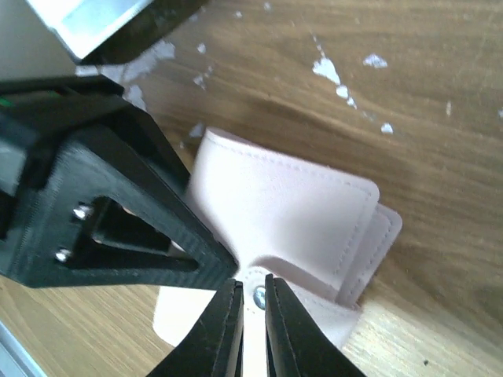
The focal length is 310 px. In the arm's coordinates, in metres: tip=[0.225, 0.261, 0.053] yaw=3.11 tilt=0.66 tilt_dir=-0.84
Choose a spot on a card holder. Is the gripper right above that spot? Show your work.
Card holder: pixel (295, 219)
Where the gripper would land: (286, 274)
Offset right in the picture ≈ 0.004 m
Offset up in the picture ≈ 0.021 m
Picture right, in the arm's axes = (cos(yaw), sin(yaw)) = (cos(3.11), sin(3.11)) = (-1.000, 0.032)
Picture up, in the arm's axes = (-sin(yaw), cos(yaw)) = (-0.032, -1.000)
Move = offset right * picture right + offset up * picture up = 0.004 * (-1.000, 0.032) + 0.021 * (-0.032, -1.000) = (-0.005, -0.021) m
New position = tip + move = (0.225, 0.261) + (-0.005, -0.021) = (0.220, 0.240) m
Distance to move = sqrt((-0.005)^2 + (-0.021)^2) = 0.022 m
Lined up (within 0.02 m)? 0.022 >= 0.02, so no
